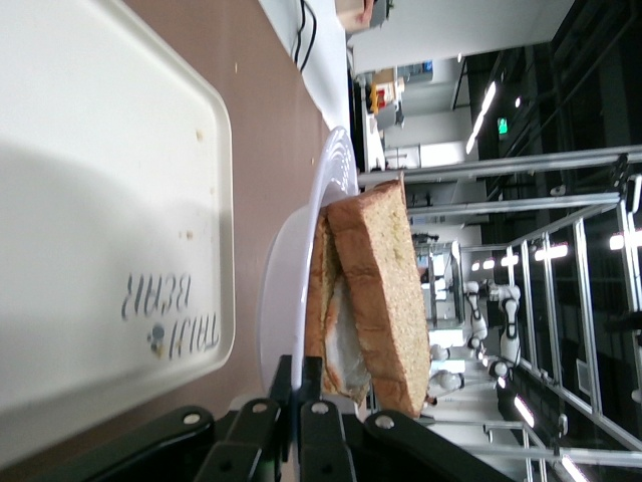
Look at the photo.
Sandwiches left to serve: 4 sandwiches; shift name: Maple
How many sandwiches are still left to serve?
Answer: There are 4 sandwiches left to serve.
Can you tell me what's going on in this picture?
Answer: A black robotic gripper is at the rim of a pale dish holding bread slices, beside a white tray on a brown table, with robot arms and metal frames in the background.
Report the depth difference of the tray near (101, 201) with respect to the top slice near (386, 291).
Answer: 4.7 cm
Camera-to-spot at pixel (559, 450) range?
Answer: 174.2 cm
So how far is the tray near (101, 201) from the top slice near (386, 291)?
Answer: 18.8 cm
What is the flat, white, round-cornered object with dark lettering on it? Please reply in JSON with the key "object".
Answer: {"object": "tray"}
